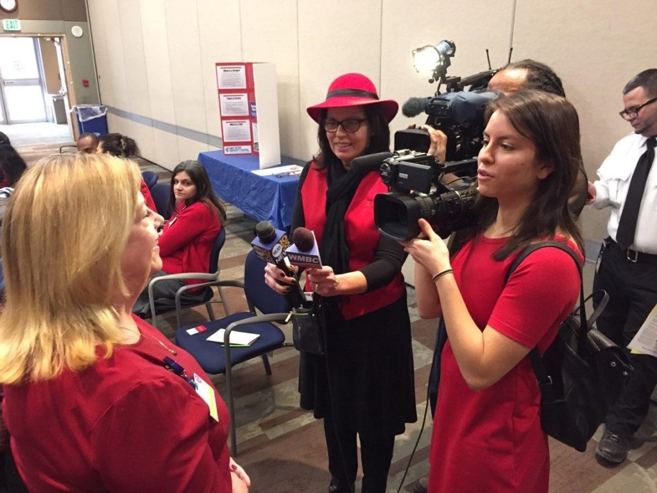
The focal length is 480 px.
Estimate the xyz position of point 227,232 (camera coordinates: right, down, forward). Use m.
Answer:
(-1.11, -0.15, 5.24)

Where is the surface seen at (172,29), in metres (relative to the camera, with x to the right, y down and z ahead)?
(-2.18, -3.04, 6.70)

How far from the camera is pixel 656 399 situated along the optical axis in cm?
245

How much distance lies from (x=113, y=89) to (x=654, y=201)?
10158 mm

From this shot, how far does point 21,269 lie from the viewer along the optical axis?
773 millimetres

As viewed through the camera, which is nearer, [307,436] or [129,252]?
[129,252]

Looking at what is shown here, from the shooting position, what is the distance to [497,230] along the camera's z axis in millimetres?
1068

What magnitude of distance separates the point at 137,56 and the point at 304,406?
8.01 m

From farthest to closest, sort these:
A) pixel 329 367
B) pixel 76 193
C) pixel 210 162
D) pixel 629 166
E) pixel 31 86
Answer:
pixel 31 86
pixel 210 162
pixel 629 166
pixel 329 367
pixel 76 193

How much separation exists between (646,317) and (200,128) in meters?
5.90

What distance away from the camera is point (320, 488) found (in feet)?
6.48

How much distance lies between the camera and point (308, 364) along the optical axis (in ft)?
5.53

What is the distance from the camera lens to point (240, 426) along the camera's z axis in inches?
93.0

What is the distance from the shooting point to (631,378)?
2.13m

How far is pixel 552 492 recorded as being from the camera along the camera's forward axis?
6.35 feet

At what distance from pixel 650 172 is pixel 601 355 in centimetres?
128

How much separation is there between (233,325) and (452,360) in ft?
3.72

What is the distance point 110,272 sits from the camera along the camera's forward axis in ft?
2.60

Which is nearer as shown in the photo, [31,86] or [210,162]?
[210,162]

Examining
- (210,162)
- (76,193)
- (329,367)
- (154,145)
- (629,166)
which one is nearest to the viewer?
(76,193)

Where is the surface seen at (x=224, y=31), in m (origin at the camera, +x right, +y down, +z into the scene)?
(-1.22, -2.52, 5.62)

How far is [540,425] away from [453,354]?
258 millimetres

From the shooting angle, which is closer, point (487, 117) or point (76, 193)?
point (76, 193)
